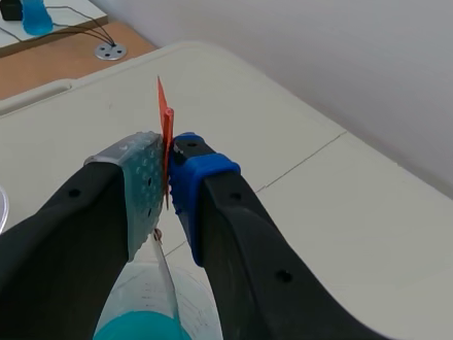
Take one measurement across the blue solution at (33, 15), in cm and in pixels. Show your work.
Physical size ≈ 6.1 cm
Opposite edges: (22, 19), (46, 11)
Size in the image = sqrt((46 - 22)^2 + (19 - 11)^2) = 25 px
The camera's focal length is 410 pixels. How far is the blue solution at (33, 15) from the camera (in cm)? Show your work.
Distance from the camera = focal length * physical size / size in the image = 410 * 6.1 / 25 = 100.0 cm
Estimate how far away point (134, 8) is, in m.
0.988
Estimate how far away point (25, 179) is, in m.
0.397
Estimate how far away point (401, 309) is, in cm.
32.7
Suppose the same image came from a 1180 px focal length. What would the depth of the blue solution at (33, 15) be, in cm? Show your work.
Distance from the camera = focal length * physical size / size in the image = 1180 * 6.1 / 25 = 287.9 cm
